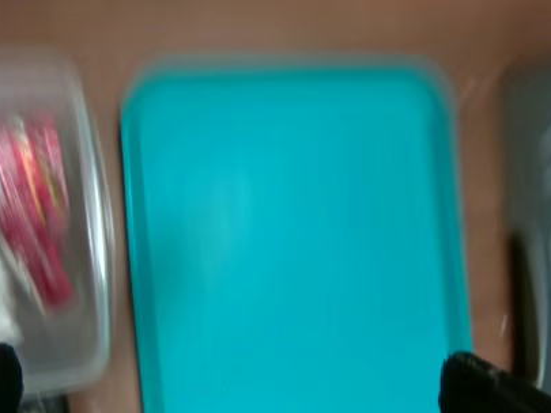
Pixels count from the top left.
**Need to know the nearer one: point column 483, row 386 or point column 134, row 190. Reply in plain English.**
In the comparison between point column 483, row 386 and point column 134, row 190, the closer to the camera is point column 483, row 386.

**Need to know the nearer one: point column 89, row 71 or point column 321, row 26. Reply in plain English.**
In the comparison between point column 89, row 71 and point column 321, row 26, the closer to the camera is point column 89, row 71.

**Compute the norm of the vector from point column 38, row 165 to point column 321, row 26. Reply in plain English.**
In the real scene, point column 38, row 165 and point column 321, row 26 are separated by 28.4 centimetres, point to point.

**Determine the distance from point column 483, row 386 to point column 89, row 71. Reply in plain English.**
The distance from point column 483, row 386 to point column 89, row 71 is 36.5 centimetres.

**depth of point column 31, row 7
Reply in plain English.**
Point column 31, row 7 sits 34.6 centimetres from the camera.

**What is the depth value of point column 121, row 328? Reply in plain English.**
The distance between the lens and point column 121, row 328 is 35.1 centimetres.

